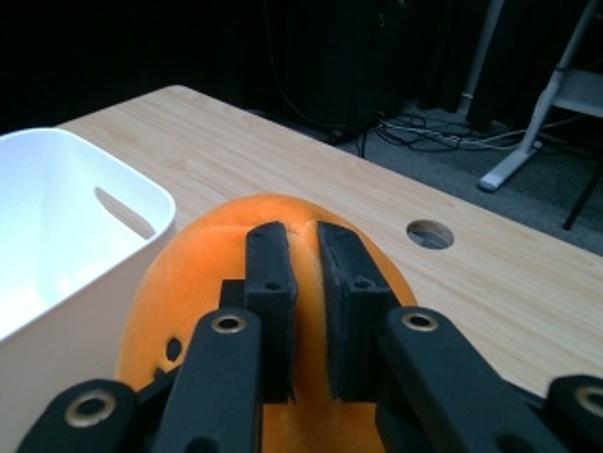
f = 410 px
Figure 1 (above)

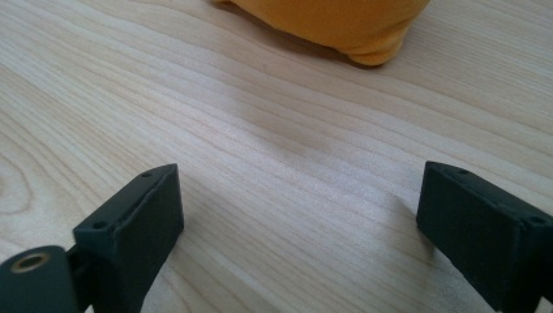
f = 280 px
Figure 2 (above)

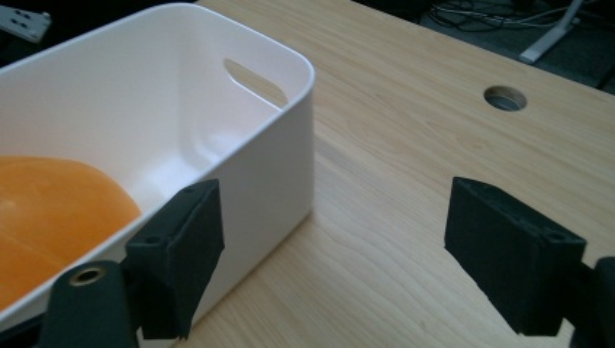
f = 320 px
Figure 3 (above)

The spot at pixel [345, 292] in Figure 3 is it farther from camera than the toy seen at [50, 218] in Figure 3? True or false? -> true
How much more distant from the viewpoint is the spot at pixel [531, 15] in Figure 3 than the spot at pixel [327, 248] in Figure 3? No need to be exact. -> The spot at pixel [531, 15] in Figure 3 sits 58 inches further back.
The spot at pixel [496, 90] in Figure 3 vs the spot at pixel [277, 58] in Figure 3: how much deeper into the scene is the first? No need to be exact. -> The spot at pixel [496, 90] in Figure 3 is farther by 7 inches.
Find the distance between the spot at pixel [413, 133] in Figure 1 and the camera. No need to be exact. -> I'd say 82 inches.
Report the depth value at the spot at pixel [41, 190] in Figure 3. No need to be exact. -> Somewhere near 7 inches.
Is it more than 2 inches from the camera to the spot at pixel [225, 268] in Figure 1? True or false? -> true
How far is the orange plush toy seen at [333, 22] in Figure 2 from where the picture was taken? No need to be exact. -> About 5 inches.
